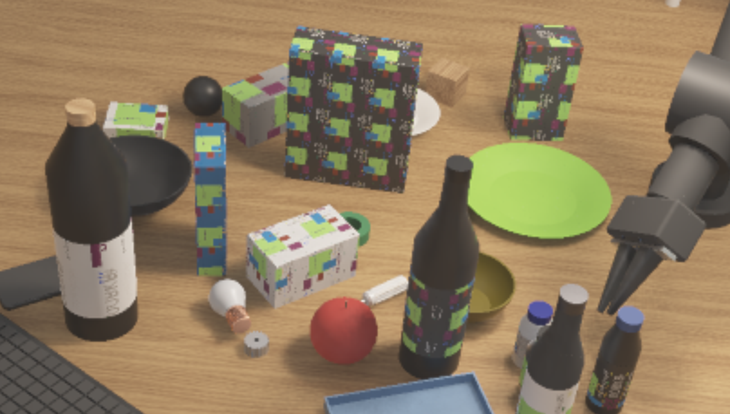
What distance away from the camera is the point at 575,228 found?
1601mm

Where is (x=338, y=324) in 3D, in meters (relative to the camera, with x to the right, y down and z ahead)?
(-0.031, 0.139, 1.340)

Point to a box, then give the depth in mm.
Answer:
(351, 109), 1580 mm

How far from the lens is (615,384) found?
1.311 m

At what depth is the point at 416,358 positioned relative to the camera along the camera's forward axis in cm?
135.9

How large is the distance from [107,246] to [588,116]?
34.79 inches

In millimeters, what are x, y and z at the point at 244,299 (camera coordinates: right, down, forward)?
(-150, 115, 1428)

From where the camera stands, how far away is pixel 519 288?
1517mm

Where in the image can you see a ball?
(203, 96)

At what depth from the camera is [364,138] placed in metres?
1.607

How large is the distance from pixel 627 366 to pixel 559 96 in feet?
1.873

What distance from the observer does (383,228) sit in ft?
5.231

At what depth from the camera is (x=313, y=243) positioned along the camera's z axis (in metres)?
1.446

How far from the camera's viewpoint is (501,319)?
1468mm
